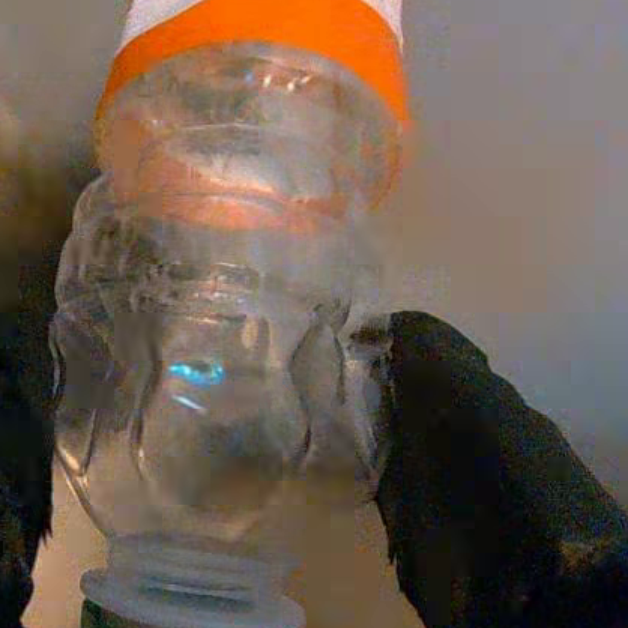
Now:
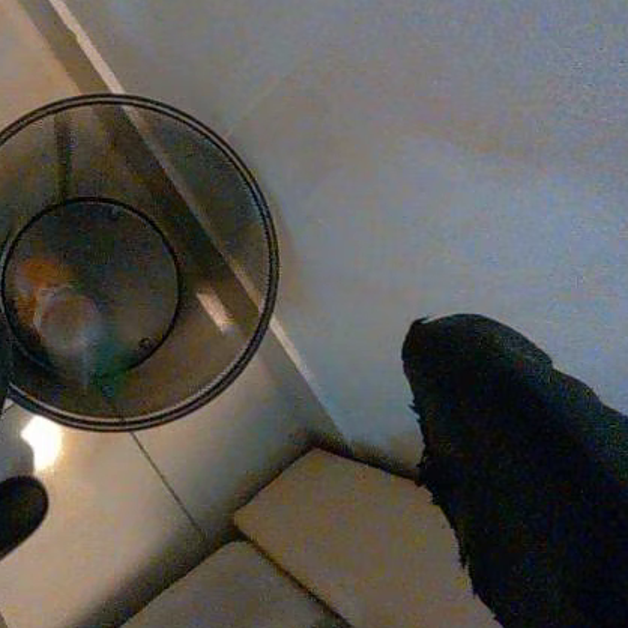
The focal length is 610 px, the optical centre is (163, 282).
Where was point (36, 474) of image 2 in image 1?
out of view
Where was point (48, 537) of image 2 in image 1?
out of view
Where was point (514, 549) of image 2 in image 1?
on the gripper
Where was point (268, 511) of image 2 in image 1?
hidden
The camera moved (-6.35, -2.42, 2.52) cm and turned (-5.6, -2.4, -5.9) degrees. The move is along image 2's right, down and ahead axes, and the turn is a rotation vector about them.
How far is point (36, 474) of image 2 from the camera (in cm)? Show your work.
Match in image 1: out of view, so can't triangulate
Estimated depth ≈ 65.0 cm
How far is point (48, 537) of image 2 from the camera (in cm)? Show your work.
Match in image 1: out of view, so can't triangulate
Estimated depth ≈ 64.5 cm
